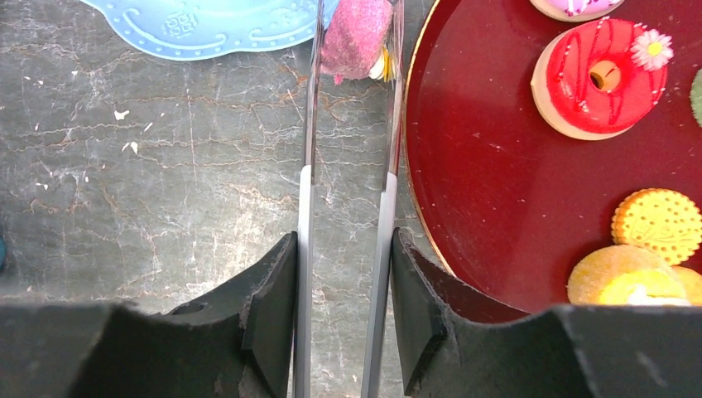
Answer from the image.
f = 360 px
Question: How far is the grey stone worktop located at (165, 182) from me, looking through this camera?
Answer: 25.0 centimetres

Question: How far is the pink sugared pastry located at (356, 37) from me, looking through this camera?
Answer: 15.3 centimetres

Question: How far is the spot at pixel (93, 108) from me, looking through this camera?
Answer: 25.4 centimetres

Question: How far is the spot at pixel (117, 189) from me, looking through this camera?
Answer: 25.2 centimetres

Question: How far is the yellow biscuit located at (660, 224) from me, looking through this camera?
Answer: 21.3 centimetres

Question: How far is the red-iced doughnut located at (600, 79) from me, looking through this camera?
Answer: 21.3 centimetres

